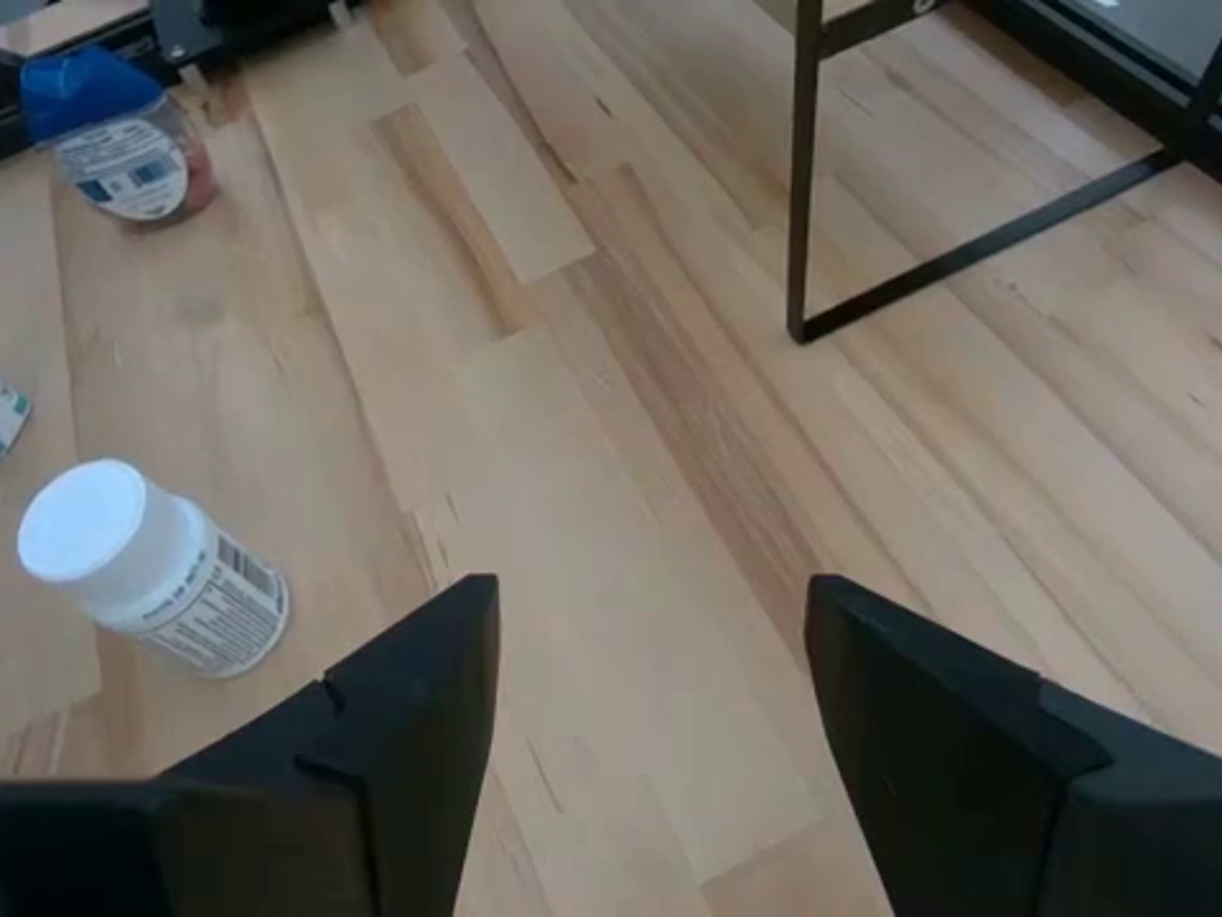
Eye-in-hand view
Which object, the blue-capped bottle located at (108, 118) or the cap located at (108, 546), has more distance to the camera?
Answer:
blue-capped bottle
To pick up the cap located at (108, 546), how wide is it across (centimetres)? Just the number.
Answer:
5.2
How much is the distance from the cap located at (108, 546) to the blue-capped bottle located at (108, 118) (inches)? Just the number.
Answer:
11.0
